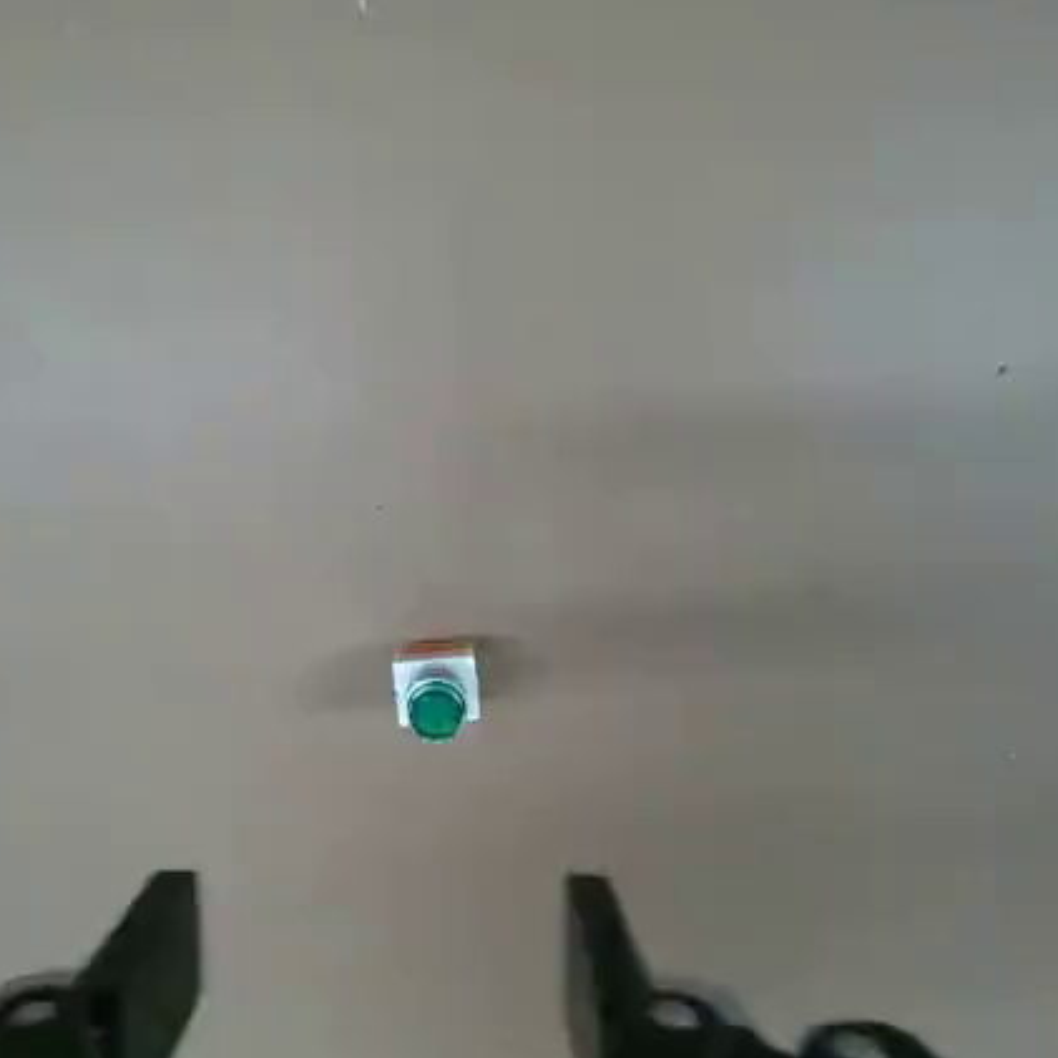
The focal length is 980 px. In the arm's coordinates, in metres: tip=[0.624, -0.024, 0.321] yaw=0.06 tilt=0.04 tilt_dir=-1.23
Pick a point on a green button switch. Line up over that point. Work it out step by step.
Green button switch: pixel (436, 697)
Going straight down, the gripper lands at: (422, 593)
Error right in the image ≈ 0.007 m
Error up in the image ≈ -0.032 m
Image right, in the arm's axes = (cos(yaw), sin(yaw)) = (cos(0.06), sin(0.06)) = (0.998, 0.060)
Image up, in the arm's axes = (-sin(yaw), cos(yaw)) = (-0.060, 0.998)
Move = error right × image right + error up × image up = 0.007 × (0.998, 0.060) + (-0.032) × (-0.060, 0.998) = (0.009, -0.032) m
Goal = tip + move = (0.624, -0.024) + (0.009, -0.032) = (0.633, -0.056) m
Distance to move = √(0.009² + (-0.032)²) = 0.033 m
Lined up already (within 0.02 m)? 0.033 ≥ 0.02, so no
